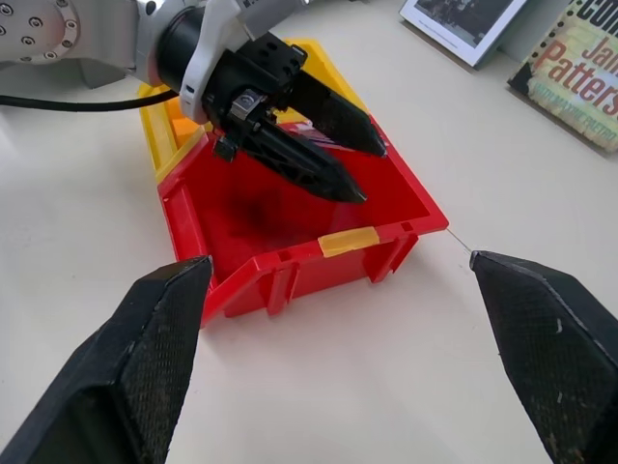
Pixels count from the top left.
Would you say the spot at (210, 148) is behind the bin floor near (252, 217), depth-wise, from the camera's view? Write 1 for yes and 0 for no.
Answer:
0
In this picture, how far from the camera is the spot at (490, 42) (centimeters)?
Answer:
55.1
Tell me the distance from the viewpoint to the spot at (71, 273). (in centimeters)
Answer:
27.2
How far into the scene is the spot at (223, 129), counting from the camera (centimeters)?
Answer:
20.8
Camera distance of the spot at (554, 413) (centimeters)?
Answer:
6.9
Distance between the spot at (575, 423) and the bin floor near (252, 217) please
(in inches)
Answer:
10.9
